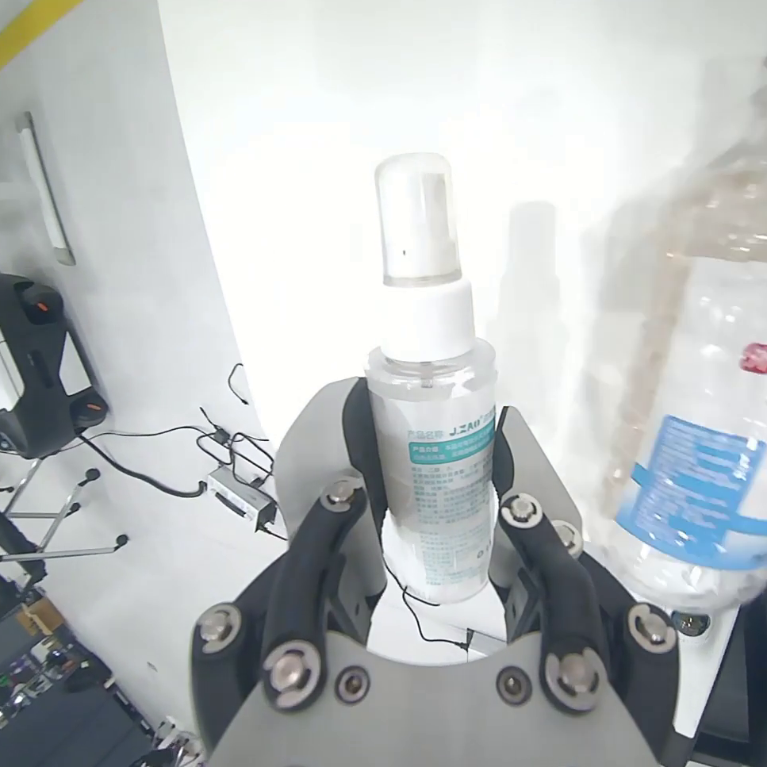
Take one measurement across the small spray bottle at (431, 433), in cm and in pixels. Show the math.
Physical size ≈ 13.5 cm
Edges: (431, 154), (431, 601)
Apparent size = 601 - 154 = 447 px
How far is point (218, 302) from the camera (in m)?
1.049
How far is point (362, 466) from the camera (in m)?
0.107
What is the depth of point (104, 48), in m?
0.837
